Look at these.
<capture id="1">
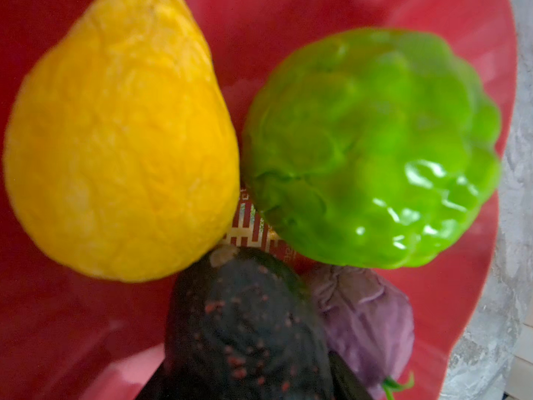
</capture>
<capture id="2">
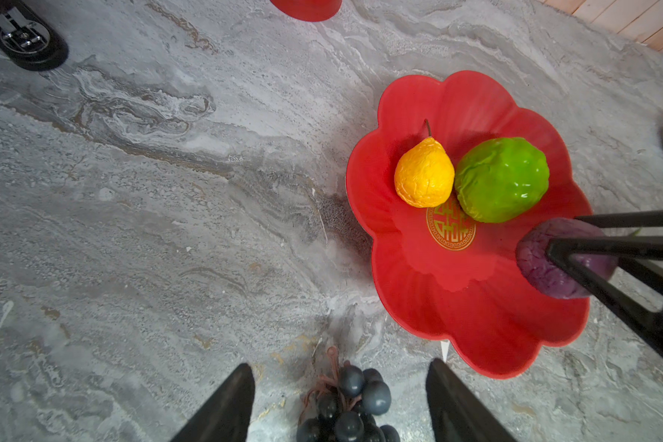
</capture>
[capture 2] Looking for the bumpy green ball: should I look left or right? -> Right.
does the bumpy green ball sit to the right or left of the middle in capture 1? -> Right.
